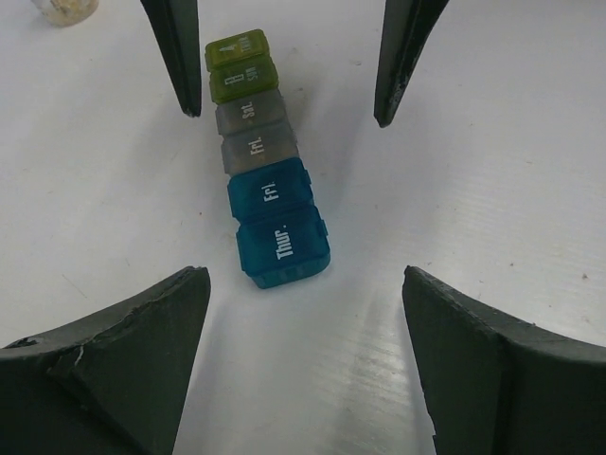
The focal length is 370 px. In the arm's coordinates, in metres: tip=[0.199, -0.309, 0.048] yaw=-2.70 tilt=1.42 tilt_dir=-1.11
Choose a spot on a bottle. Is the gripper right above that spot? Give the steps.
Bottle: pixel (63, 13)
Going straight down, the gripper lands at: (313, 301)
Error right in the image ≈ -0.218 m
Error up in the image ≈ 0.269 m
Image right, in the arm's axes = (cos(yaw), sin(yaw)) = (cos(-2.70), sin(-2.70)) = (-0.904, -0.427)
Image up, in the arm's axes = (-sin(yaw), cos(yaw)) = (0.427, -0.904)
Move = error right × image right + error up × image up = -0.218 × (-0.904, -0.427) + 0.269 × (0.427, -0.904) = (0.312, -0.150) m
Target = tip + move = (0.199, -0.309) + (0.312, -0.150) = (0.511, -0.459) m
Distance to move = √(0.312² + (-0.150)²) = 0.346 m
Lined up (within 0.02 m)? 0.346 ≥ 0.02, so no
